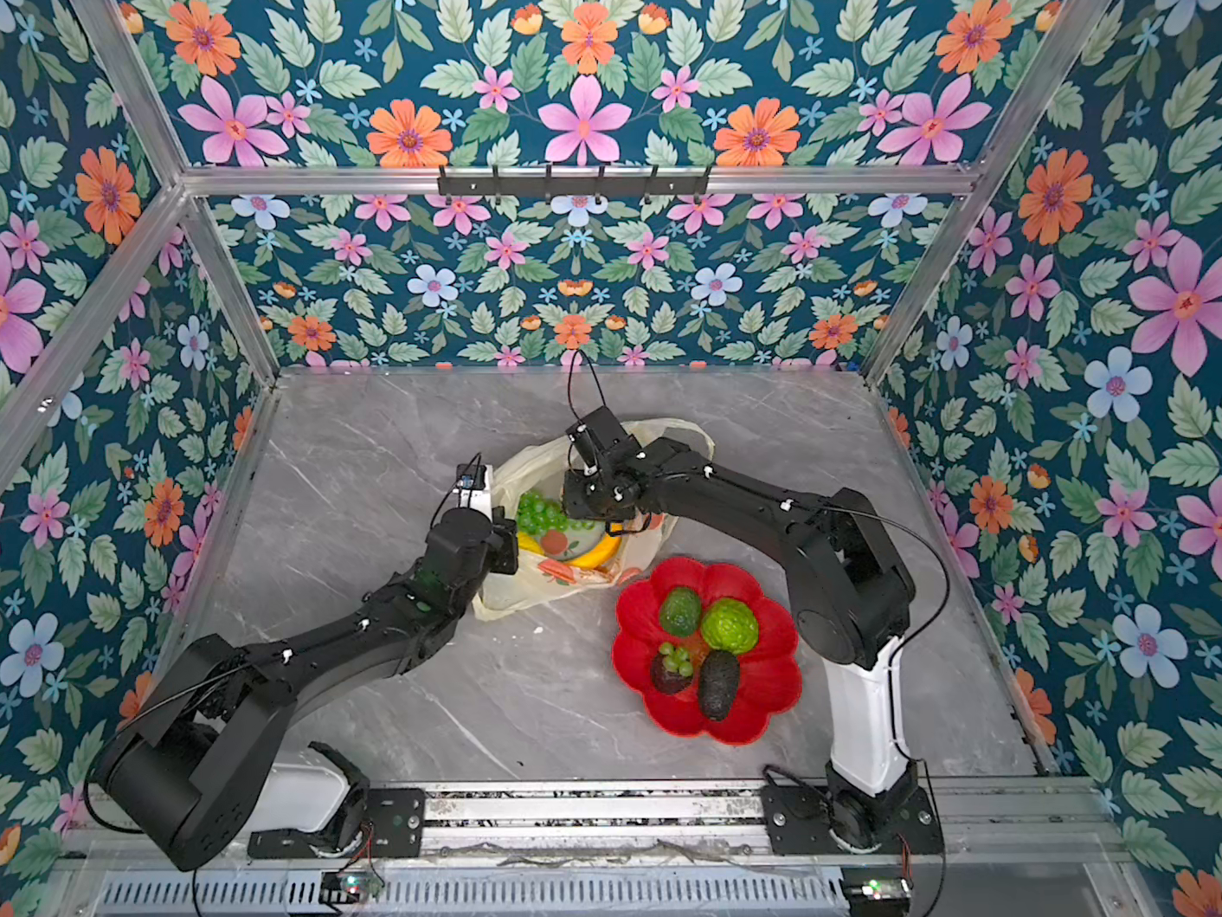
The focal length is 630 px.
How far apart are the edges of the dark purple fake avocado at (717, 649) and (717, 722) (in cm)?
8.8
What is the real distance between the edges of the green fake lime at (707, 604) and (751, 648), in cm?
7.9
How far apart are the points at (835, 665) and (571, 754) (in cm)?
39.6
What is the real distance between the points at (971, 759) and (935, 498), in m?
0.439
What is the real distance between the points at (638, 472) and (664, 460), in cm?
3.3
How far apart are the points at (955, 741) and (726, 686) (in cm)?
30.7
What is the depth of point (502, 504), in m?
0.891
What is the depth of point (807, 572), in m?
0.521
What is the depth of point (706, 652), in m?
0.875
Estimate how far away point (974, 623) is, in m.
0.963
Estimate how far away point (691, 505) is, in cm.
65.7
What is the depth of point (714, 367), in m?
1.265
